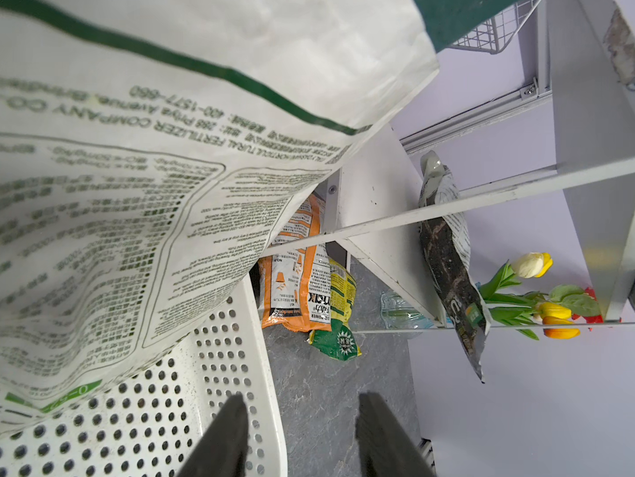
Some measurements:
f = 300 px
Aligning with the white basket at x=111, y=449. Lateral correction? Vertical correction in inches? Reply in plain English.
Lining the jaws up with the white basket at x=111, y=449 requires a translation of 5.7 in left and 6.0 in down.
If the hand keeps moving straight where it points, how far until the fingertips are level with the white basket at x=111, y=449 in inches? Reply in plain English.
The approach depth from the fingertips to the white basket at x=111, y=449 is about 3.0 in.
